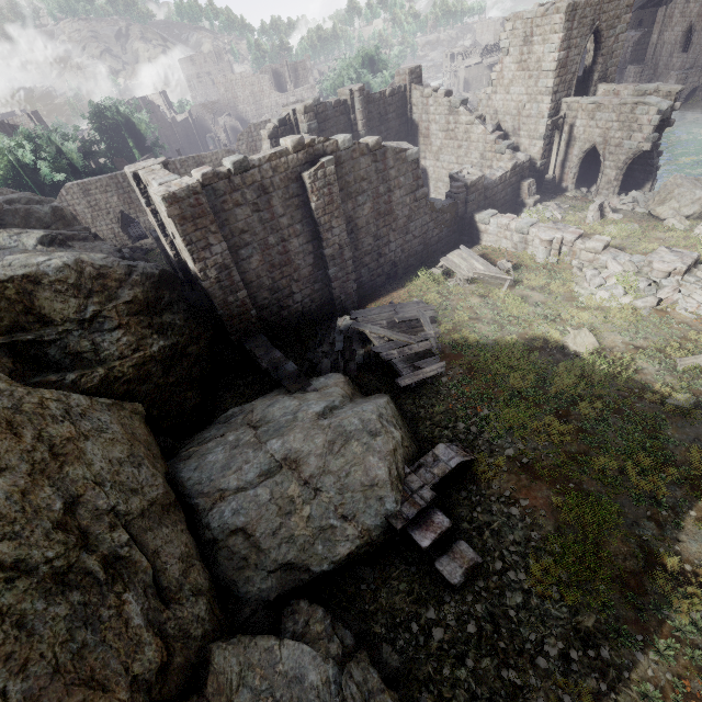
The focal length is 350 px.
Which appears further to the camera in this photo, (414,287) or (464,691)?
(414,287)

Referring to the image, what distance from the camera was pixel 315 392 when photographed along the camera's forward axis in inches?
453

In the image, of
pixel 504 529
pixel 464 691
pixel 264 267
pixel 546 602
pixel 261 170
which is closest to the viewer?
pixel 464 691

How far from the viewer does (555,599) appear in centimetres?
705

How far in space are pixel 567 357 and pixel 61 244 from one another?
741 inches

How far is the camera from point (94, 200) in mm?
30031

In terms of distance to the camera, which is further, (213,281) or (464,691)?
(213,281)

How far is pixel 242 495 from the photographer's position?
347 inches

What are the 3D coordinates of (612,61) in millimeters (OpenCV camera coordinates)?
(16886, -18656, 22656)

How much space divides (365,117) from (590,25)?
1381 cm

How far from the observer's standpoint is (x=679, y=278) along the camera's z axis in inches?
523

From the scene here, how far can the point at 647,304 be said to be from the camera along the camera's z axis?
13.0 m

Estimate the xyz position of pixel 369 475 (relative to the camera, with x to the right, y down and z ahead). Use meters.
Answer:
(0.44, 3.04, 8.58)

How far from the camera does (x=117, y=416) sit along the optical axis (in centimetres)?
904

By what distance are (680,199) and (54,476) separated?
87.2ft

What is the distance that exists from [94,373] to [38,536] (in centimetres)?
492

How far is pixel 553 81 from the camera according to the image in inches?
842

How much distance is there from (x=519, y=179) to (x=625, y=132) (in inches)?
239

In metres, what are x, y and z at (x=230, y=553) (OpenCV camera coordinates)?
(-2.83, 4.77, 8.27)

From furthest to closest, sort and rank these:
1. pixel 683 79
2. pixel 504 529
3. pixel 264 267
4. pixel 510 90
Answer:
pixel 683 79 > pixel 510 90 > pixel 264 267 > pixel 504 529

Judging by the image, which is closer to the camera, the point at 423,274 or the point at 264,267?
the point at 264,267

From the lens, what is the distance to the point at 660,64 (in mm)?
46312

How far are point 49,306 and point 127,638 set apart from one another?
28.2ft
